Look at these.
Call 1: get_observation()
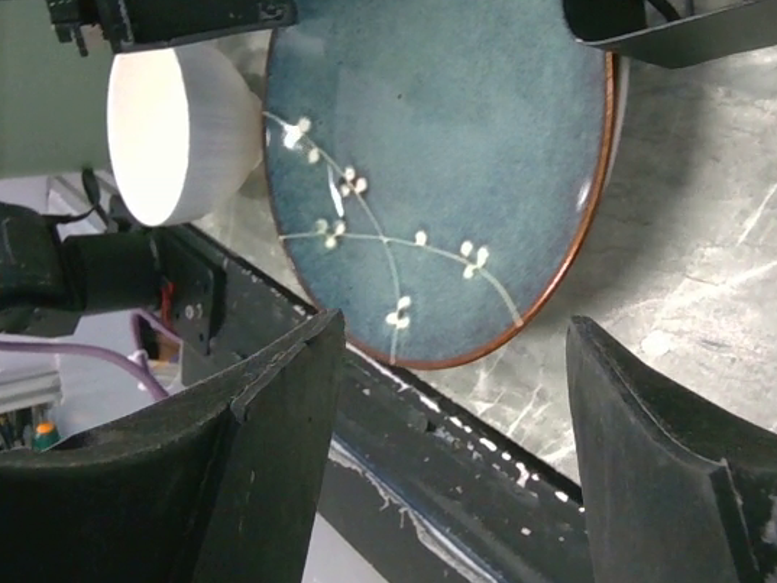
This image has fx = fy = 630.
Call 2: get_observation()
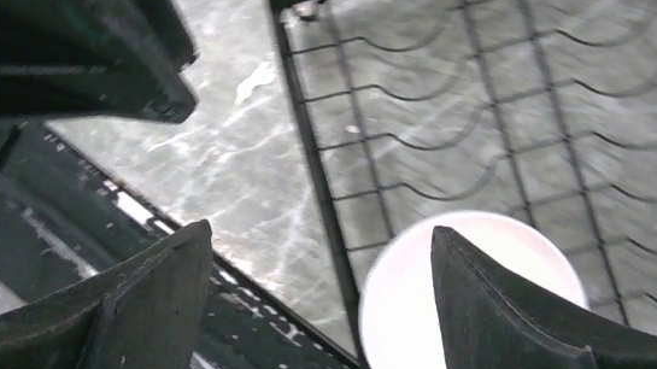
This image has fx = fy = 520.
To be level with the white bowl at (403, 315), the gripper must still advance four centimetres.
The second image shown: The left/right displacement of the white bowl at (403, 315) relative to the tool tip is four centimetres right.
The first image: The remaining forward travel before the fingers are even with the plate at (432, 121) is fourteen centimetres.
